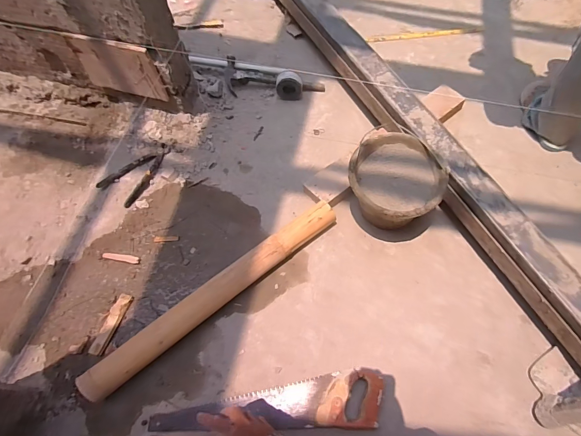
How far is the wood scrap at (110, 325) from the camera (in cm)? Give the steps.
Opposite edges: (127, 294), (93, 355)
Real size: about 16.5 cm
Apparent size = sqrt((127 - 93)^2 + (355 - 294)^2) = 70 px
Focal length: about 340 px
Distance = focal length * real size / apparent size = 340 * 16.5 / 70 = 80.1 cm
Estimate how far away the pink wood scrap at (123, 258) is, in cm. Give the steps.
Opposite edges: (102, 254), (140, 261)
Real size: about 10.0 cm
Apparent size = sqrt((140 - 102)^2 + (261 - 254)^2) = 39 px
Distance = focal length * real size / apparent size = 340 * 10.0 / 39 = 87.2 cm
